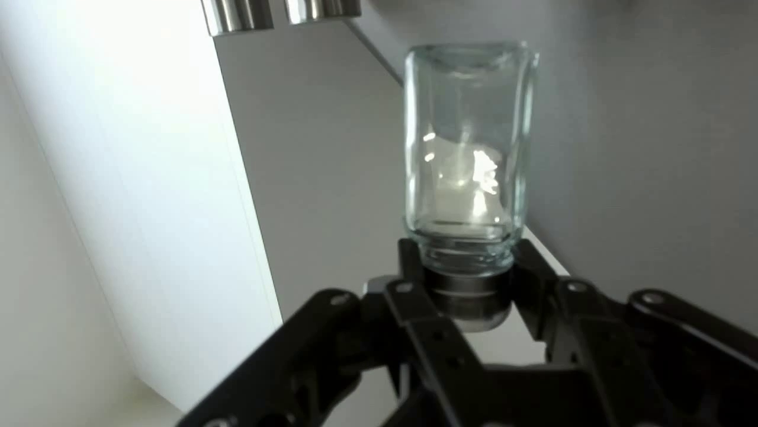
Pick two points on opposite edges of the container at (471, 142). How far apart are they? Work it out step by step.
Physical size ≈ 4.1 cm
Edge pixels: (405, 182), (525, 188)
Size in the image = √((525 - 405)² + (188 - 182)²) = 120 px
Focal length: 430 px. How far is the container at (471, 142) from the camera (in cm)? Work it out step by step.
Depth = focal length · physical size / size in the image = 430 · 4.1 / 120 = 14.7 cm
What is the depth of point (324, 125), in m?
0.500
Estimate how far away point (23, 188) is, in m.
0.790
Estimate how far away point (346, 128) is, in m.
0.531
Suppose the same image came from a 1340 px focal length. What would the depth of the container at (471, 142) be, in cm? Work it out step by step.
Depth = focal length · physical size / size in the image = 1340 · 4.1 / 120 = 45.8 cm
